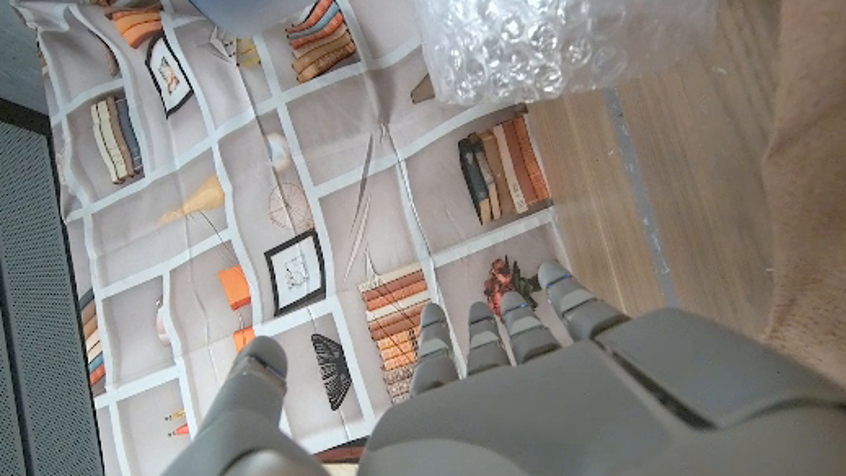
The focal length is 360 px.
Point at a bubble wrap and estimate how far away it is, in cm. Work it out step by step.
Location: (533, 36)
Edges: (423, 39), (703, 39)
Apparent size = 703 - 423 = 280 px
Actual size: about 10.5 cm
Depth = focal length * actual size / apparent size = 360 * 10.5 / 280 = 13.5 cm
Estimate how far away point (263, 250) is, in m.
0.610
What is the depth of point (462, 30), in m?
0.141
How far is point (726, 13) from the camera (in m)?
0.147
